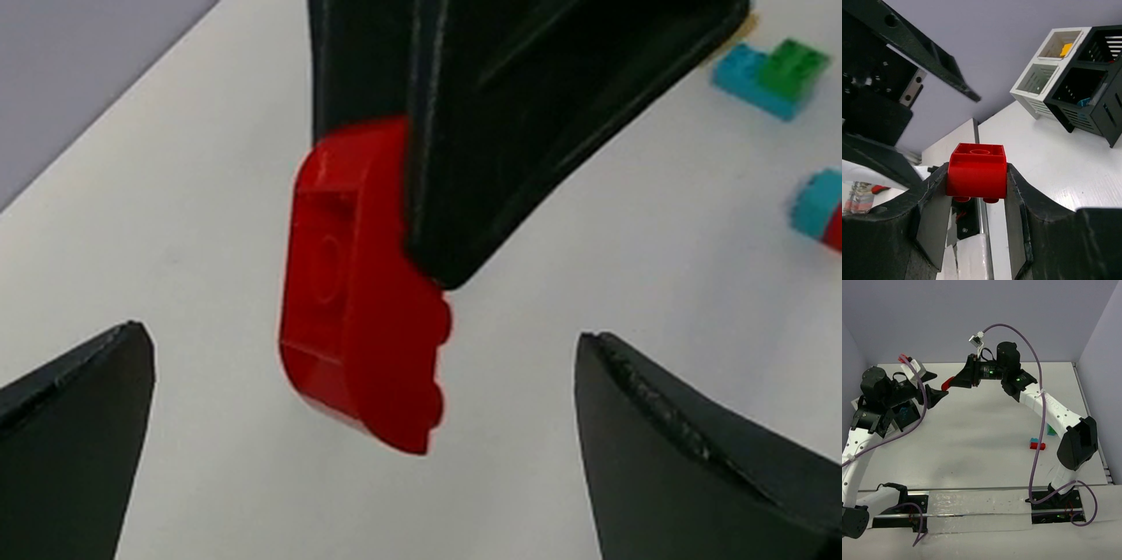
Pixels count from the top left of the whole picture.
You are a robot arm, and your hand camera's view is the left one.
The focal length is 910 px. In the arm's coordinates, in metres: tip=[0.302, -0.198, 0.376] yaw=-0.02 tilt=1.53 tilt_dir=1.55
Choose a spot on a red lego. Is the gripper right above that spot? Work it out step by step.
Red lego: pixel (367, 286)
Going straight down, the gripper lands at: (368, 377)
Error right in the image ≈ 0.001 m
Error up in the image ≈ 0.012 m
Image right, in the arm's axes = (cos(yaw), sin(yaw)) = (cos(-0.02), sin(-0.02)) = (1.000, -0.020)
Image up, in the arm's axes = (-sin(yaw), cos(yaw)) = (0.020, 1.000)
Move = error right × image right + error up × image up = 0.001 × (1.000, -0.020) + 0.012 × (0.020, 1.000) = (0.001, 0.012) m
Goal = tip + move = (0.302, -0.198) + (0.001, 0.012) = (0.303, -0.186) m
Length of the move = √(0.001² + 0.012²) = 0.012 m
Lined up (within 0.02 m)? 0.012 < 0.02, so yes
